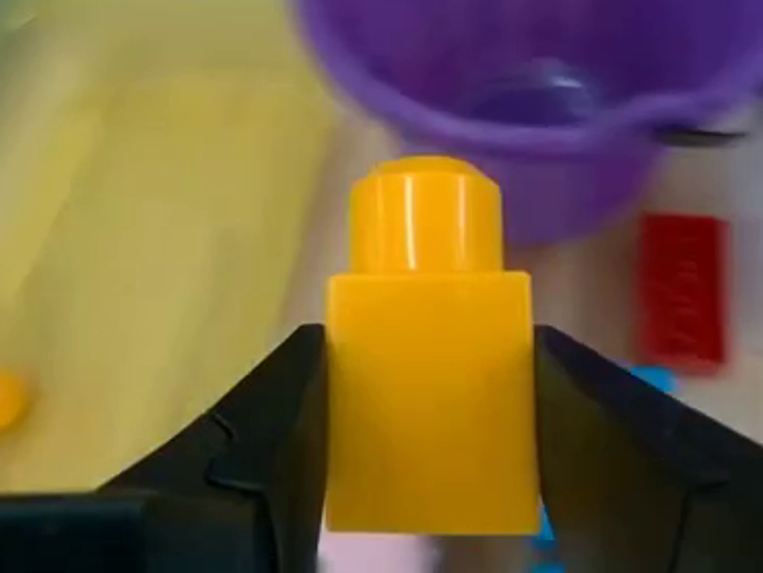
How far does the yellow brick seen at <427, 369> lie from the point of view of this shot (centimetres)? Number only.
9.9

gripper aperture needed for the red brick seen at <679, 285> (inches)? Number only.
1.3

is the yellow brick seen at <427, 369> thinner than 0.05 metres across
Yes.

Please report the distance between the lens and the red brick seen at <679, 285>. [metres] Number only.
0.270

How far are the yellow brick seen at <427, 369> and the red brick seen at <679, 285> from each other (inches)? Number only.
8.2

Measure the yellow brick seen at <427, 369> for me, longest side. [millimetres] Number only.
57

